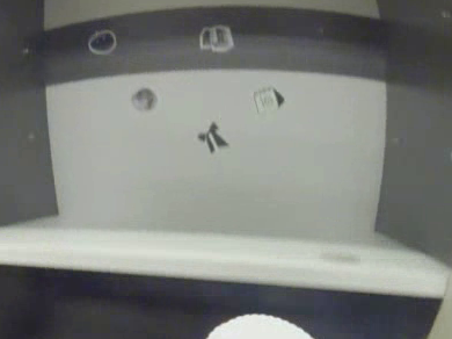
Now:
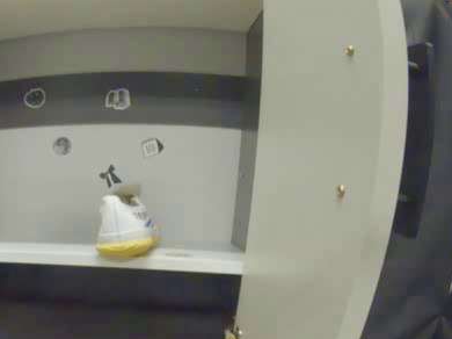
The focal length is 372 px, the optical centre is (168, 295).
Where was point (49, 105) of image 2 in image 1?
[122, 50]
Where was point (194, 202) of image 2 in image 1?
[328, 177]
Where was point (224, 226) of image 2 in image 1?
[369, 205]
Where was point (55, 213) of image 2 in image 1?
[140, 187]
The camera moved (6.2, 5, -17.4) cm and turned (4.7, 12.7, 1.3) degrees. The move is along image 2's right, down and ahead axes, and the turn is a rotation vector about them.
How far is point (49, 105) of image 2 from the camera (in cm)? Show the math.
Match in image 1: (122, 50)
Lens distortion: too large to triangulate
Depth by eye ~ 60.0 cm
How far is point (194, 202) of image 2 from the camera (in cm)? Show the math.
Match in image 1: (328, 177)
Lens distortion: too large to triangulate
Depth by eye ~ 68.0 cm
